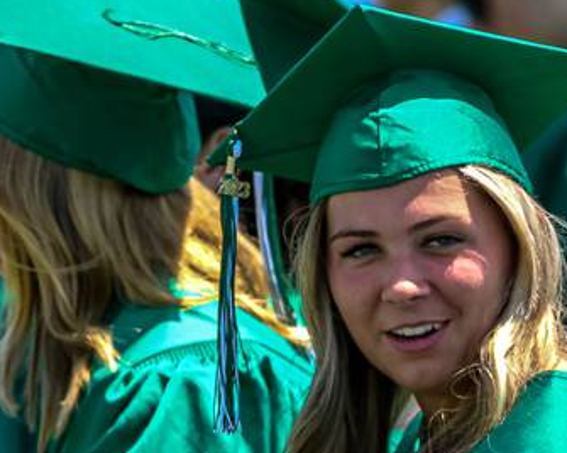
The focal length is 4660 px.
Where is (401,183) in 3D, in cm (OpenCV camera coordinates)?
(15, -6, 609)

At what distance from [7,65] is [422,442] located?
119cm

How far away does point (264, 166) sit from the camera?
6.58 metres

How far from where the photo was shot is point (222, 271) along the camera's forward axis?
6596mm

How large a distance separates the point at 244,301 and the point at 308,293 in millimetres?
1104

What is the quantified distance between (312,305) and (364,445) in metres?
0.22

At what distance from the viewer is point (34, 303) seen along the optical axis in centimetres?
731

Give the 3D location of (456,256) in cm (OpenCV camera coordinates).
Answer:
(23, 4, 613)

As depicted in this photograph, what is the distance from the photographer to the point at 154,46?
704cm

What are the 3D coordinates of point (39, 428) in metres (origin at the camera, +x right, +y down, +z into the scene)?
(-0.38, 0.31, 7.26)

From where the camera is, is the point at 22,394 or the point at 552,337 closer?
the point at 552,337

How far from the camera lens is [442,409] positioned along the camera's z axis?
6.28 meters

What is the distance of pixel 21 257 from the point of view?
7267 mm

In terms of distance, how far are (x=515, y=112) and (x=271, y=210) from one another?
2.40 feet

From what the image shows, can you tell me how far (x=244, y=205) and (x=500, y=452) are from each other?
2.11m

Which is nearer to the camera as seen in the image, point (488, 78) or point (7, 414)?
point (488, 78)

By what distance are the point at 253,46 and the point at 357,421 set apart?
932mm

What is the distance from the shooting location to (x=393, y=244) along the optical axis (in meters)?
6.13

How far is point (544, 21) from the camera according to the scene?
434 inches

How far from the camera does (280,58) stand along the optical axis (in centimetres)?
725
